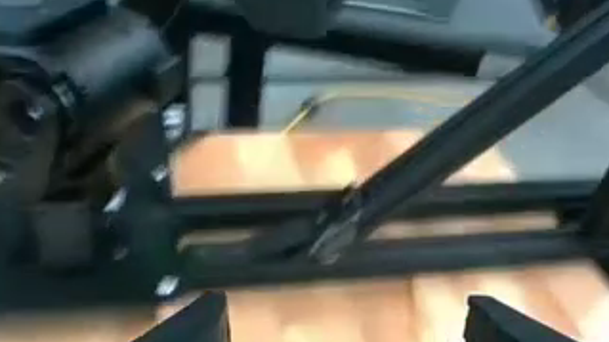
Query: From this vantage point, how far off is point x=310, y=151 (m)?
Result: 0.505 m
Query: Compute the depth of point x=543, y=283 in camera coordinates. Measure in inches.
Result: 16.4 in
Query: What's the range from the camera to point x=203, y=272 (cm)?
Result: 35.8 cm
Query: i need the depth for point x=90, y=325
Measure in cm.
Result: 33.7 cm
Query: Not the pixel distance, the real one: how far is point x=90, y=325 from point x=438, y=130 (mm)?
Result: 225 mm
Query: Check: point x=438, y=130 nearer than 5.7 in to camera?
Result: no
